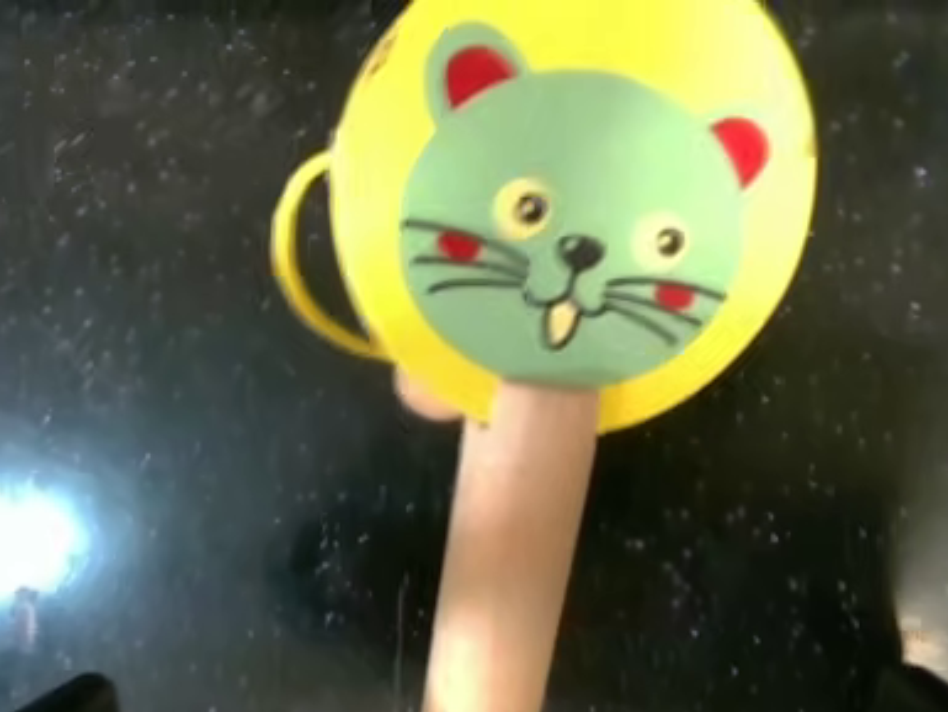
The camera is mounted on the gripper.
Q: Does moving the wooden handle leftward, as the camera sees it, eat into the gap between it and the yellow disc?
A: No.
Q: Turn the image a quarter turn counterclockwise. Which of the wooden handle or the yellow rattle drum would then be further left?
A: The yellow rattle drum.
Q: If rows were numbered upward starting from the bottom edge, which of the wooden handle or the yellow disc would be in a higher-numbered row?
A: The yellow disc.
Q: Would the test x < width / 2 evaluate to true for the yellow disc?
A: No.
